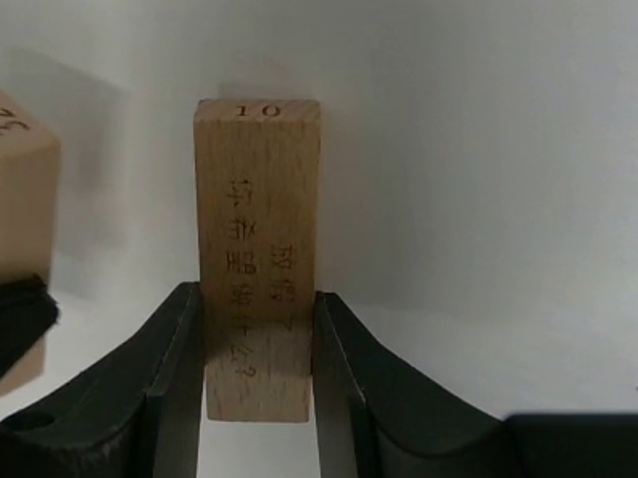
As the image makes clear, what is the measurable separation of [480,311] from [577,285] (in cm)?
2.1

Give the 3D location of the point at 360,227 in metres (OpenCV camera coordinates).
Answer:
(0.009, -0.003, 0.142)

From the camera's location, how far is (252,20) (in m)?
0.125

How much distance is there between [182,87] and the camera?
0.455 ft

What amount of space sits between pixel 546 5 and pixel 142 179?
0.100 metres

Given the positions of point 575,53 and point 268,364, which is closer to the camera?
point 575,53

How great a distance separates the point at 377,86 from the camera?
12.4cm

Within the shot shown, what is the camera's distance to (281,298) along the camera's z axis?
136 millimetres

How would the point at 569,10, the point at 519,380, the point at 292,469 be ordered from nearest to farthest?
the point at 569,10, the point at 519,380, the point at 292,469

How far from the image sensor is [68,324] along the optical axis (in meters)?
0.201

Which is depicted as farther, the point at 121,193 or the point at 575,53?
the point at 121,193

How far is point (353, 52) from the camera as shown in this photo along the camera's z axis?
0.121 metres

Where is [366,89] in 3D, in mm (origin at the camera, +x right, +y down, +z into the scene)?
(9, -30, 125)

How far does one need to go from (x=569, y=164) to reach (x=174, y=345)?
0.078 metres

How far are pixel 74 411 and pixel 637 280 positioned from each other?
0.346 feet

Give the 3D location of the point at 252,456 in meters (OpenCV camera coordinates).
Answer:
(-0.021, 0.069, 0.203)

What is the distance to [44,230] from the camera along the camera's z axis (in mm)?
134

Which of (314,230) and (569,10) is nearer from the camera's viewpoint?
(569,10)

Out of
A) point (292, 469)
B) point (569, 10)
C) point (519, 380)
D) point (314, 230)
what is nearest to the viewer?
point (569, 10)

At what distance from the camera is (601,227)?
12.4 centimetres

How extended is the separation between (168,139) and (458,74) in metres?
0.069

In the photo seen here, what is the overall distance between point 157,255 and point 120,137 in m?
0.035

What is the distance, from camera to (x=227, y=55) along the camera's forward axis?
13.1 centimetres
